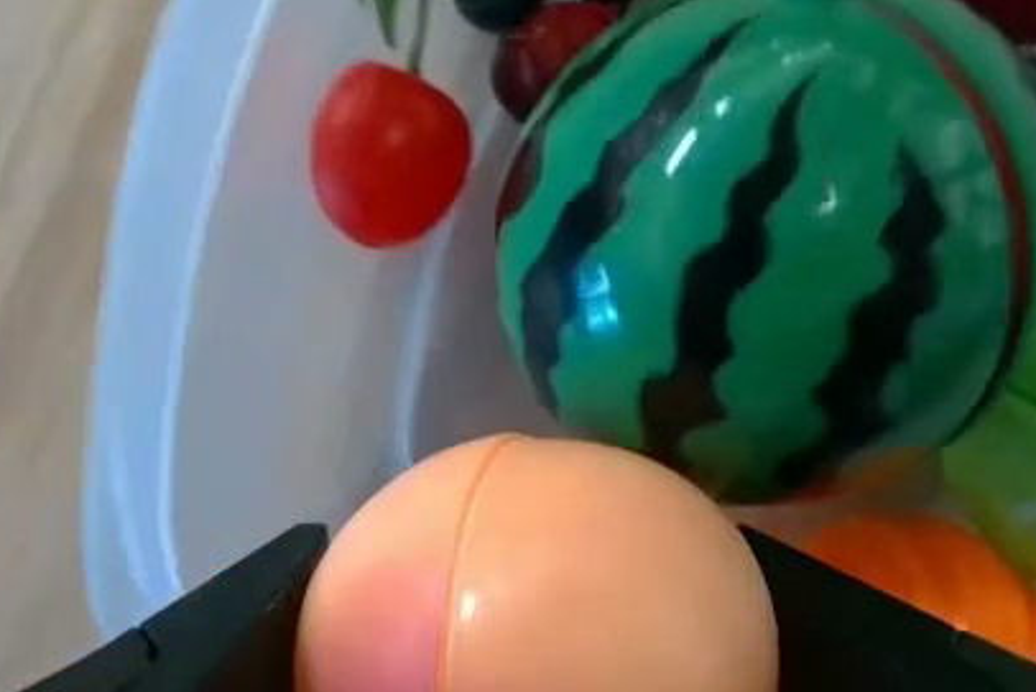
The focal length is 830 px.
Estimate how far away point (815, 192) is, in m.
0.082
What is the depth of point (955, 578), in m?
0.109
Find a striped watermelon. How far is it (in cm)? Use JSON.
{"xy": [787, 197], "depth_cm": 8.2}
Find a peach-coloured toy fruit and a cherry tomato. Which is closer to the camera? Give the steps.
Peach-coloured toy fruit: at (537, 649), depth ~ 7.4 cm
Cherry tomato: at (389, 131), depth ~ 12.3 cm
Comparison: 7.4 < 12.3
Answer: peach-coloured toy fruit
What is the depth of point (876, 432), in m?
0.092
